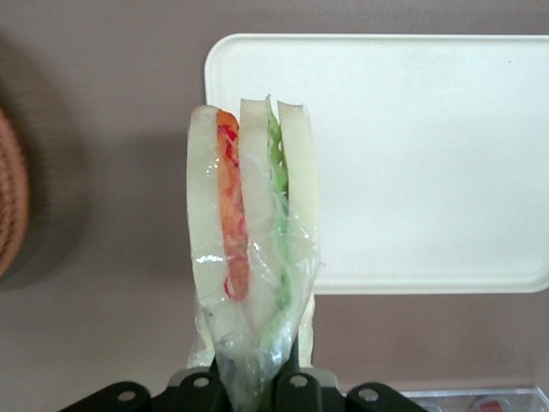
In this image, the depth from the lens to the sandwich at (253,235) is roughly 14.8 centimeters.
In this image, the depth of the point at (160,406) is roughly 11.2 centimeters.
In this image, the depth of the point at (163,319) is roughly 49.4 centimeters.
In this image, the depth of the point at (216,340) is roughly 13.2 centimeters.
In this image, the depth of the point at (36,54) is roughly 39.6 centimeters.
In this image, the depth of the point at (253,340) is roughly 13.0 centimeters.
